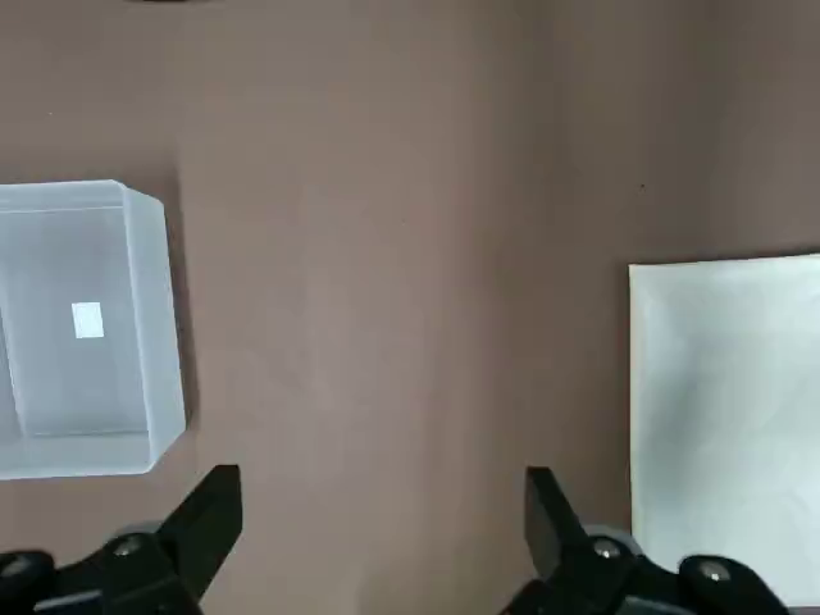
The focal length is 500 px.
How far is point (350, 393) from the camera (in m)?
0.645
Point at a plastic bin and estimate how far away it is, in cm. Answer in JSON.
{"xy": [90, 358], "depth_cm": 63.9}
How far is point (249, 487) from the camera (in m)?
0.661
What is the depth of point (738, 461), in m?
0.653
